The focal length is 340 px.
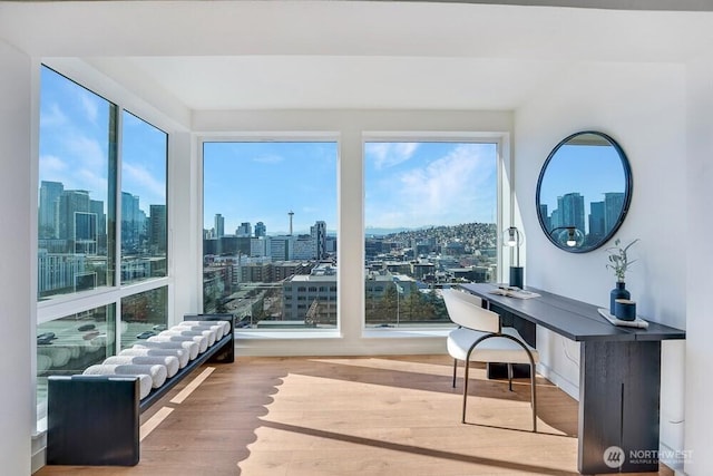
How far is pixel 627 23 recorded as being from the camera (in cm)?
134

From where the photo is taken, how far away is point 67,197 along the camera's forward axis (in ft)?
7.03

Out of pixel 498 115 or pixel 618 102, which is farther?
pixel 498 115

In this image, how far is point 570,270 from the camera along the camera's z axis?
98.4 inches

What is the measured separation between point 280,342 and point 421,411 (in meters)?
1.59

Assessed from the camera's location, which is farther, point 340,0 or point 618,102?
point 618,102

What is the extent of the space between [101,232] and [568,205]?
3.35 m

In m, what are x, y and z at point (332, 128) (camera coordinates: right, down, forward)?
(-0.23, -1.07, 3.35)

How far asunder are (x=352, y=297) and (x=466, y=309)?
1.40m

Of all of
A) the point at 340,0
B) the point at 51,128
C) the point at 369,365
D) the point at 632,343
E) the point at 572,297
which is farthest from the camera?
the point at 369,365

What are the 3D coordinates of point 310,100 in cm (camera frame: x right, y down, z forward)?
(-42, -125, 312)

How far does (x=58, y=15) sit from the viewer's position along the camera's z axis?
1338mm

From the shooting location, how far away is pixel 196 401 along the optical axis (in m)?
2.45

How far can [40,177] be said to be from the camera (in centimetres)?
195

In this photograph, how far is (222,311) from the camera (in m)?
3.53

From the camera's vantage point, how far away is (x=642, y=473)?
5.64 ft

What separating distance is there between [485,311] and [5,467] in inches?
98.6

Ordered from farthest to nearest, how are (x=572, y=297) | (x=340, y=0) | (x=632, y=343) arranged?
(x=572, y=297) → (x=632, y=343) → (x=340, y=0)

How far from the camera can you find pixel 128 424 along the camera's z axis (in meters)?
1.75

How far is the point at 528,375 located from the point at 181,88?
3.74 m

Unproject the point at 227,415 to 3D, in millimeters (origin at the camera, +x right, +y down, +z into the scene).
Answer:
(-847, 1165, 2250)

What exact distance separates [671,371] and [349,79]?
2.71m

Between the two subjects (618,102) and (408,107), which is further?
(408,107)
